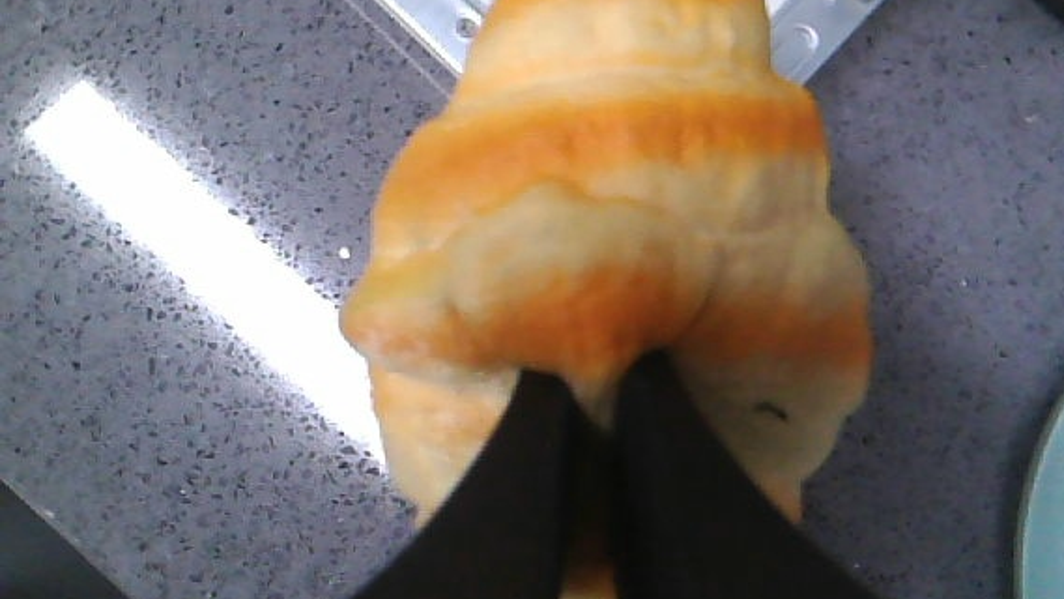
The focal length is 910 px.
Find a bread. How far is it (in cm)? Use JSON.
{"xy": [608, 201], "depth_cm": 11.2}
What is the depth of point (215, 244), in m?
0.290
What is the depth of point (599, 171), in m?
0.113
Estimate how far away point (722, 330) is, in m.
0.115
